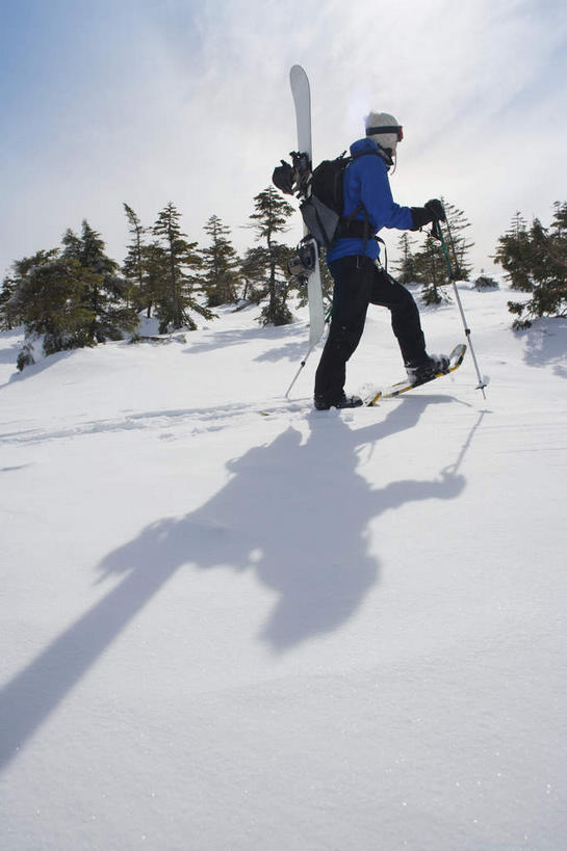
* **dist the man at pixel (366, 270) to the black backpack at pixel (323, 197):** 48 centimetres
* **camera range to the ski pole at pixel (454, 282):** 324 centimetres
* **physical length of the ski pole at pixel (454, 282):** 108 centimetres
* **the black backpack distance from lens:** 298 centimetres
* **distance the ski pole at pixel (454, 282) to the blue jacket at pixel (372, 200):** 76 centimetres
